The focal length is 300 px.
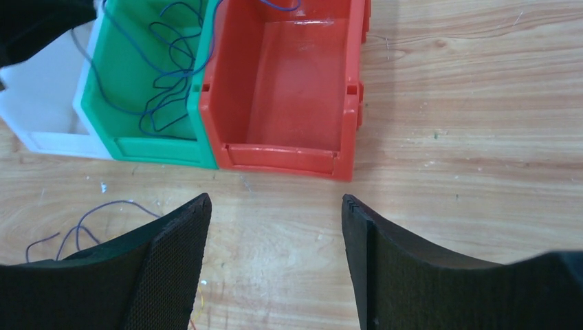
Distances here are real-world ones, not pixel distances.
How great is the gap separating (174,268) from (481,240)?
0.235m

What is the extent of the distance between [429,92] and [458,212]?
108 mm

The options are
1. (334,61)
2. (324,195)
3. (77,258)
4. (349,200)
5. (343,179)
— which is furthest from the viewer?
(334,61)

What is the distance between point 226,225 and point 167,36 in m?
0.228

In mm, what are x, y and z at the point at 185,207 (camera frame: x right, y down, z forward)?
(-42, 18, 121)

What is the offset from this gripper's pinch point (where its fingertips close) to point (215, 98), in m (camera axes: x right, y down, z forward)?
(-0.053, -0.071, 0.087)

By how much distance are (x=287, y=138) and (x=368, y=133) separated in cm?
7.6

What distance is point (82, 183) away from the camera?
34.8 cm

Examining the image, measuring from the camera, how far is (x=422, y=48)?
0.902 ft

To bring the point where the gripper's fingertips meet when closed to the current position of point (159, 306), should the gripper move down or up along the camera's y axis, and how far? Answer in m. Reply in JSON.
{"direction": "down", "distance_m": 0.023}

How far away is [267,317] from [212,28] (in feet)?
0.836

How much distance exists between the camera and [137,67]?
30.8 cm

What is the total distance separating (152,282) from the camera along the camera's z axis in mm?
83

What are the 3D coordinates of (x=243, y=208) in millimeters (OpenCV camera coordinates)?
(-44, 44, 290)

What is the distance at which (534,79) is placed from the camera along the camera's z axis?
0.246 meters

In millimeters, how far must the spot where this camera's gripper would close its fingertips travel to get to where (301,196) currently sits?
130

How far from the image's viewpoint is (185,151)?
0.886ft

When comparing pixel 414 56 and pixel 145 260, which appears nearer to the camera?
pixel 145 260

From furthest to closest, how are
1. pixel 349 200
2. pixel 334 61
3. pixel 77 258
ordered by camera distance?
pixel 334 61 > pixel 349 200 > pixel 77 258

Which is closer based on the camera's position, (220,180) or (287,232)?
(287,232)

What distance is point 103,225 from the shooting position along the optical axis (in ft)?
1.079

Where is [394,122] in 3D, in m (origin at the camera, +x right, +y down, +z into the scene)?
(0.096, -0.038, 0.269)

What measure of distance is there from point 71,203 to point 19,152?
0.121 metres

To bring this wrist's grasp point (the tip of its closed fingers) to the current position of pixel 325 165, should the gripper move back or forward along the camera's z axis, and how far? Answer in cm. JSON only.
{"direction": "forward", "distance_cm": 8.9}

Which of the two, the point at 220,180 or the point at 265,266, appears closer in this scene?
the point at 265,266

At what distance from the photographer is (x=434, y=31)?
0.902 feet

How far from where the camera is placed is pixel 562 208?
0.223 m
